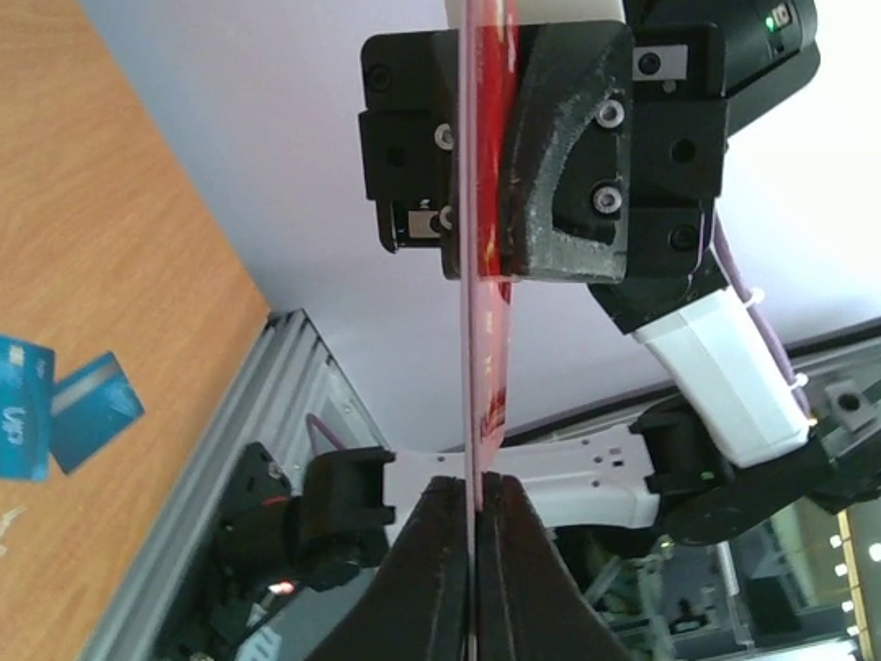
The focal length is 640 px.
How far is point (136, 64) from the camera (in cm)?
61.5
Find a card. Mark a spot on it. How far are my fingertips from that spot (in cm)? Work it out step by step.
Where the fingertips would meet: pixel (473, 508), depth: about 9.5 cm
Card: pixel (4, 437), depth: about 36.7 cm
Forward = object depth - fingertip depth = 36.7 - 9.5 = 27.2 cm
Right of the fingertips: about -27.0 cm
Down from the fingertips: about 5.6 cm
Distance = sqrt(forward^2 + right^2 + down^2) = sqrt(27.2^2 + (-27.0)^2 + 5.6^2) = 38.7 cm
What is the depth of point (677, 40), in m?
0.175
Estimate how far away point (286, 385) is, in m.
0.677
